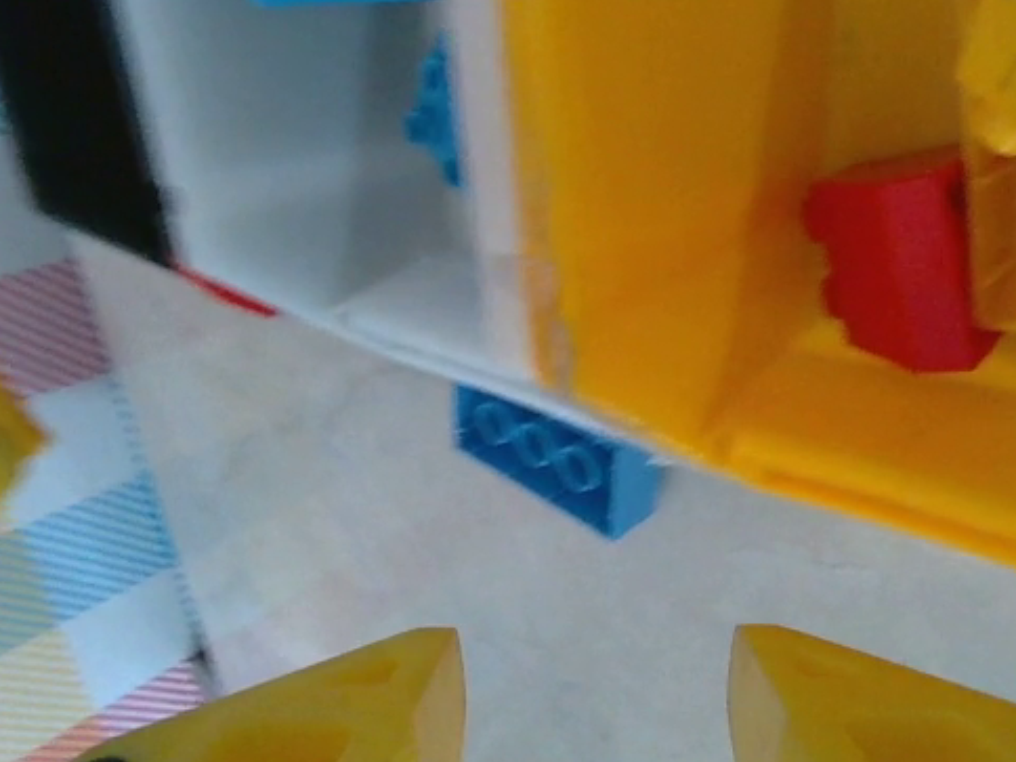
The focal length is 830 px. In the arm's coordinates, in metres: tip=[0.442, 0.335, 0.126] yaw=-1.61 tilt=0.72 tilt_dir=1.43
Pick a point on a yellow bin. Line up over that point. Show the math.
Yellow bin: pixel (731, 24)
Going straight down, the gripper lands at: (841, 456)
Offset right in the picture ≈ -0.029 m
Offset up in the picture ≈ 0.067 m
Picture right, in the arm's axes = (cos(yaw), sin(yaw)) = (cos(-1.61), sin(-1.61)) = (-0.039, -0.999)
Picture up, in the arm's axes = (-sin(yaw), cos(yaw)) = (0.999, -0.039)
Move = offset right × picture right + offset up × picture up = -0.029 × (-0.039, -0.999) + 0.067 × (0.999, -0.039) = (0.068, 0.026) m
New position = tip + move = (0.442, 0.335) + (0.068, 0.026) = (0.510, 0.361) m
Length of the move = √(0.068² + 0.026²) = 0.073 m
Lined up before moving (within 0.02 m)? 0.073 ≥ 0.02, so no
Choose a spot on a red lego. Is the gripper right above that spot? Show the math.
Red lego: pixel (891, 223)
Going straight down, the gripper lands at: (841, 456)
Offset right in the picture ≈ -0.001 m
Offset up in the picture ≈ 0.037 m
Picture right, in the arm's axes = (cos(yaw), sin(yaw)) = (cos(-1.61), sin(-1.61)) = (-0.039, -0.999)
Picture up, in the arm's axes = (-sin(yaw), cos(yaw)) = (0.999, -0.039)
Move = offset right × picture right + offset up × picture up = -0.001 × (-0.039, -0.999) + 0.037 × (0.999, -0.039) = (0.037, 0.000) m
New position = tip + move = (0.442, 0.335) + (0.037, 0.000) = (0.479, 0.335) m
Length of the move = √(0.037² + 0.000²) = 0.037 m
Lined up (within 0.02 m)? 0.037 ≥ 0.02, so no
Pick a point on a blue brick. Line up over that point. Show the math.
Blue brick: pixel (597, 479)
Going straight down, the gripper lands at: (841, 456)
Offset right in the picture ≈ -0.075 m
Offset up in the picture ≈ -0.045 m
Picture right, in the arm's axes = (cos(yaw), sin(yaw)) = (cos(-1.61), sin(-1.61)) = (-0.039, -0.999)
Picture up, in the arm's axes = (-sin(yaw), cos(yaw)) = (0.999, -0.039)
Move = offset right × picture right + offset up × picture up = -0.075 × (-0.039, -0.999) + (-0.045) × (0.999, -0.039) = (-0.042, 0.077) m
New position = tip + move = (0.442, 0.335) + (-0.042, 0.077) = (0.400, 0.412) m
Length of the move = √((-0.042)² + 0.077²) = 0.088 m
Lined up before moving (within 0.02 m)? 0.088 ≥ 0.02, so no
